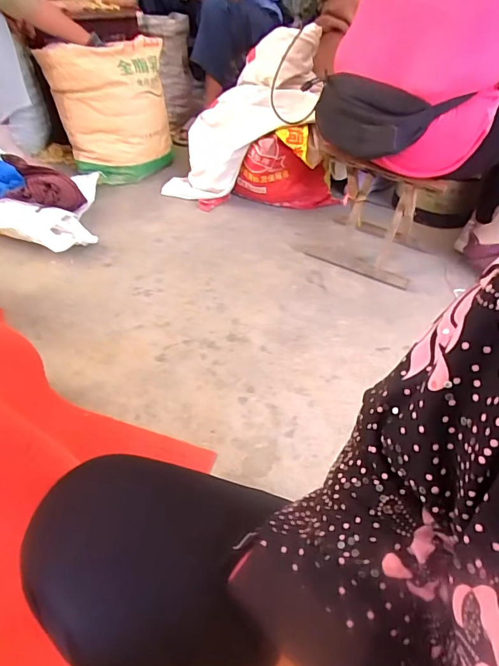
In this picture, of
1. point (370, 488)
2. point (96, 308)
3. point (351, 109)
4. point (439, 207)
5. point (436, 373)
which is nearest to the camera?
point (436, 373)

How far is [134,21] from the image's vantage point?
153.9 centimetres

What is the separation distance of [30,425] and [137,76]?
118.4 centimetres

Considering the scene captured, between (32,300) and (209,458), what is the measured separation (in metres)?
0.566

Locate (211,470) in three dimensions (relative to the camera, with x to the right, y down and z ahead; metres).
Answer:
(-0.066, 0.241, 0.764)

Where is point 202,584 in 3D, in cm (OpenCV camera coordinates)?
(-2.8, 14.9, 25.9)

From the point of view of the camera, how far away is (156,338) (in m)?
0.961

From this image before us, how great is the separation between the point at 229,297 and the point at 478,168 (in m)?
0.691

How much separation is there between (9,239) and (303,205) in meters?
0.870

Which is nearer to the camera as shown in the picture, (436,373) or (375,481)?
(436,373)

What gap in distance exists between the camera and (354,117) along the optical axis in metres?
0.904

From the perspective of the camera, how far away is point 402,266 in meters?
1.197

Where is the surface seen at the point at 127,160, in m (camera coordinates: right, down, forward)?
(-0.399, -0.563, 1.430)

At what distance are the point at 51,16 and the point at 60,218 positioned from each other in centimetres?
62.5

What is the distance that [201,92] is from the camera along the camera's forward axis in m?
1.993

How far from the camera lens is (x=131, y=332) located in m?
0.974

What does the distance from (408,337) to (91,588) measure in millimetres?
896

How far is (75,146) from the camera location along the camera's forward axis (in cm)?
146.7

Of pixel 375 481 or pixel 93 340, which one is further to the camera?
pixel 93 340

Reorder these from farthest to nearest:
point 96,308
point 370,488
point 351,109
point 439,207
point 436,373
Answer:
point 439,207 → point 96,308 → point 351,109 → point 370,488 → point 436,373

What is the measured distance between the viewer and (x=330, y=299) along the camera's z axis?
109.3 cm

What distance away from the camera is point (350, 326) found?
1.048m

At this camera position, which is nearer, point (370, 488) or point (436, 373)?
point (436, 373)
